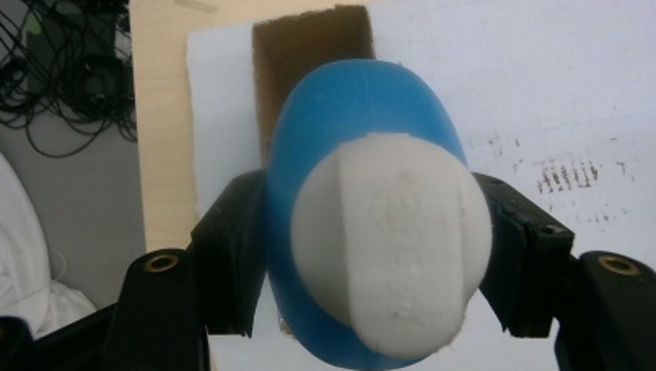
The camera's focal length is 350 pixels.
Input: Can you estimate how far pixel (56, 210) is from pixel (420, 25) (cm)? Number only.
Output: 132.5
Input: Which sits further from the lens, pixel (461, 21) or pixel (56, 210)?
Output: pixel (56, 210)
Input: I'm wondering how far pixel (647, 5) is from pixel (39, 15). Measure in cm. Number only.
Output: 169.3
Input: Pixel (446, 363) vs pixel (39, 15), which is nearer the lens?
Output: pixel (446, 363)
